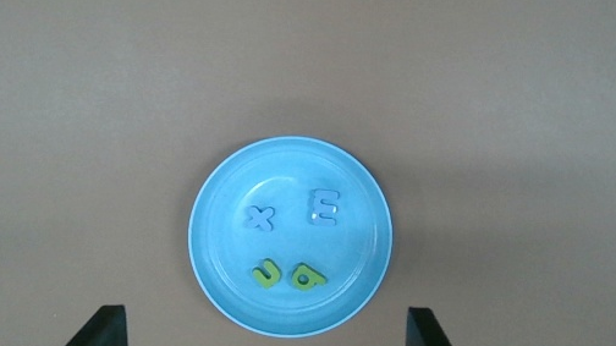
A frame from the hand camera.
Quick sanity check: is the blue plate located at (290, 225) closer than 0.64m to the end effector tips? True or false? true
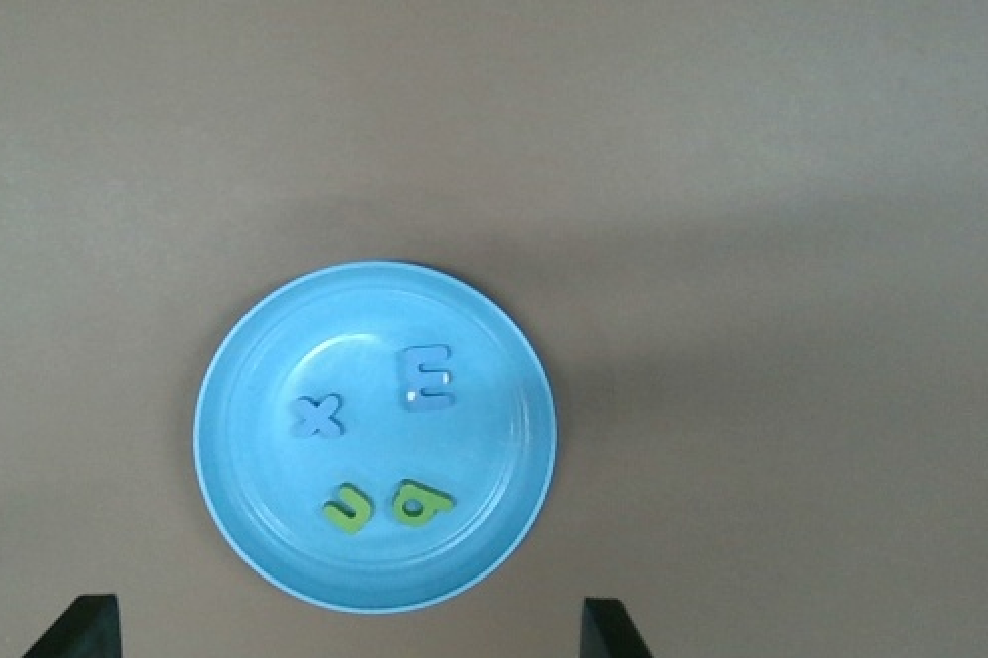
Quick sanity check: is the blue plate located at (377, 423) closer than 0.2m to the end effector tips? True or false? false
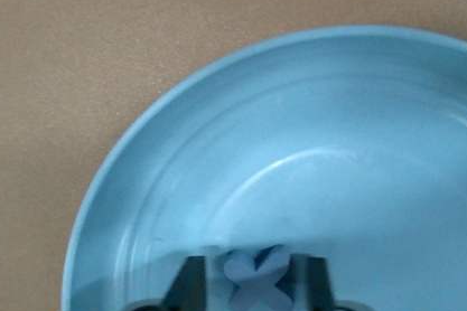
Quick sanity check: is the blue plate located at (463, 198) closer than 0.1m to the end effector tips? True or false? true
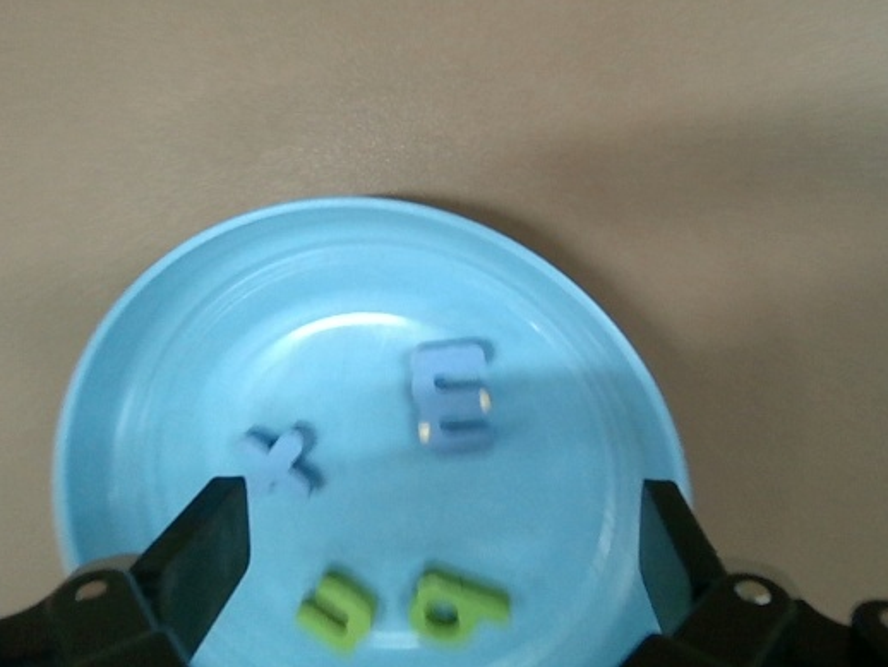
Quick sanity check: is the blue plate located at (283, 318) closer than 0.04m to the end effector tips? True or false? false
